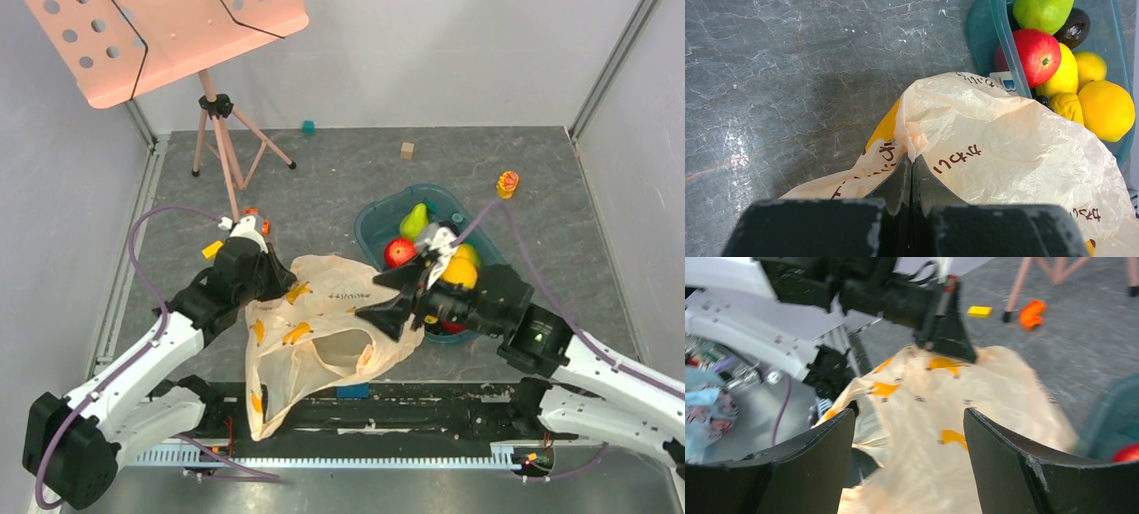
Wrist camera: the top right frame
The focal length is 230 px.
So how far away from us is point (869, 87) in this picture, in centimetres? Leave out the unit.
25.7

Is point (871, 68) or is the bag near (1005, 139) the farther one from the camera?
point (871, 68)

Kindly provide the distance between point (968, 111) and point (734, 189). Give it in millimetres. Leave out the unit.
213

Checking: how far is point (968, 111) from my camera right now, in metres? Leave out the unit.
0.164

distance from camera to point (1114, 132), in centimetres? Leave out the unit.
31.8

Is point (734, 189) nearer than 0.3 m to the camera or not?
Yes

